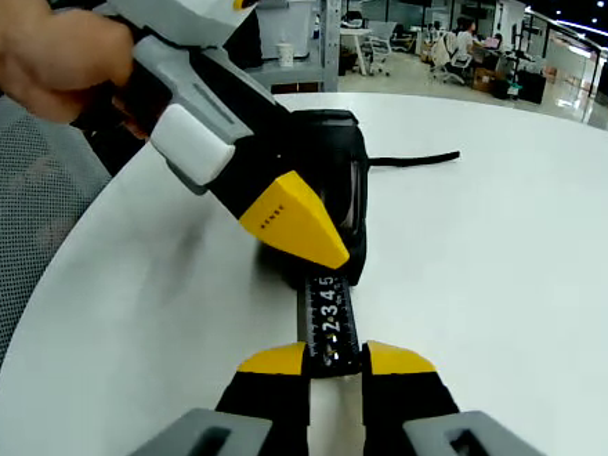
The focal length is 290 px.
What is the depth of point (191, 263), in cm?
17.2
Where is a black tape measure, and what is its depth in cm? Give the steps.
Location: (325, 299)
Endpoints: (304, 327), (354, 323)
Size in pixels = √((354 - 304)² + (327 - 323)²) = 50 px
Actual size ≈ 2.3 cm
Depth = focal length × actual size / size in pixels = 290 × 2.3 / 50 = 13.3 cm
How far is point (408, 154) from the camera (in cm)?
30.9
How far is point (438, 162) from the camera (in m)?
0.294
